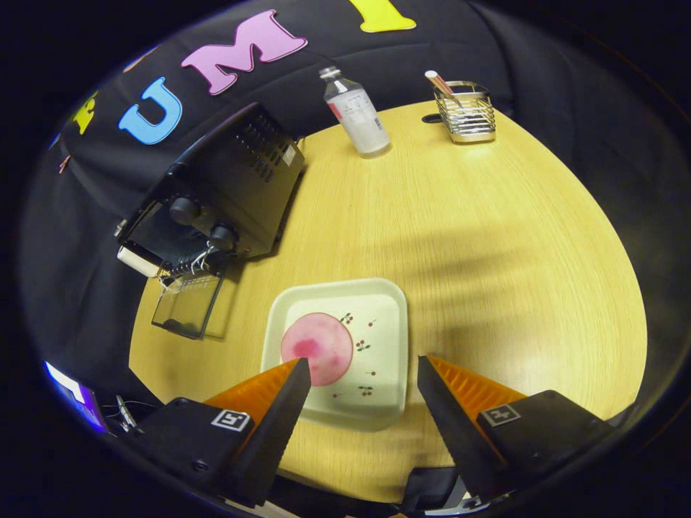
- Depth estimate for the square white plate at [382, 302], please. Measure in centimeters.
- 22.4 centimeters
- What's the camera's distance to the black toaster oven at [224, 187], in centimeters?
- 24.9 centimeters
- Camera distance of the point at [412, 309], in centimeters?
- 20.9 centimeters
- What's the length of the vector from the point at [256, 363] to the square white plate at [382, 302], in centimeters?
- 18.4 centimeters
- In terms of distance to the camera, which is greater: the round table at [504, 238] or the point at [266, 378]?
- the round table at [504, 238]
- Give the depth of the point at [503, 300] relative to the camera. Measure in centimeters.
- 17.1 centimeters
